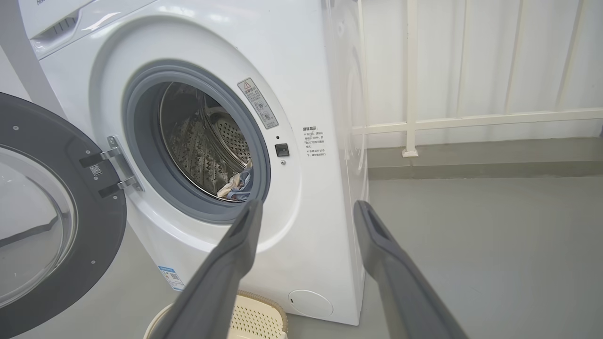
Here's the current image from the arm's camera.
What's the 3D distance the spot at pixel <52, 184> to the spot at pixel <433, 142>?
(A) 13.9 inches (B) 52.7 inches (C) 27.1 inches (D) 7.1 inches
Answer: (B)
What is the distance between the camera and the spot at pixel <52, 184>?
(A) 31.7 inches (B) 61.2 inches (C) 16.4 inches
Answer: (C)
Can you tell me which is farther away, the spot at pixel <433, 142> or the spot at pixel <44, 148>?
(A) the spot at pixel <44, 148> (B) the spot at pixel <433, 142>
Answer: (B)
Please report the distance between the lens and the spot at pixel <475, 156>.
(A) 38.6 inches (B) 57.8 inches
Answer: (A)
Is the distance from the camera to the spot at pixel <55, 69> smaller than the distance from the camera to the spot at pixel <458, 195>?
(A) No (B) Yes
Answer: (B)
Give me the range from the camera to the spot at pixel <243, 181>.
(A) 11.7 inches (B) 23.1 inches
Answer: (B)
Estimate the real-world distance between the spot at pixel <475, 156> and the spot at pixel <55, 69>.
(A) 53.6 inches (B) 37.8 inches
Answer: (A)
Please compute the straight-line distance between the spot at pixel <243, 181> and the spot at pixel <44, 148>.
(A) 7.2 inches (B) 15.1 inches
Answer: (B)
